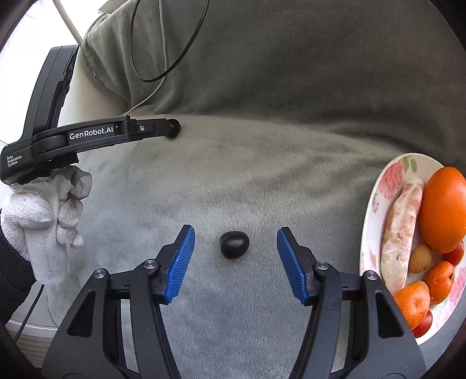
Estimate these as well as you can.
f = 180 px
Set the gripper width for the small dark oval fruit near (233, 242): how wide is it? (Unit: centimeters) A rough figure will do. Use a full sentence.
Side to side, the width of the small dark oval fruit near (233, 242) is about 2 centimeters.

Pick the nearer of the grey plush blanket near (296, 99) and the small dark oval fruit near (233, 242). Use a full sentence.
Between the grey plush blanket near (296, 99) and the small dark oval fruit near (233, 242), the one that comes first in depth is the small dark oval fruit.

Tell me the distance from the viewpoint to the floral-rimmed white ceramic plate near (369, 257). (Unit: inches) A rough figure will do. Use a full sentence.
The z-distance from the camera to the floral-rimmed white ceramic plate near (369, 257) is 4 inches.

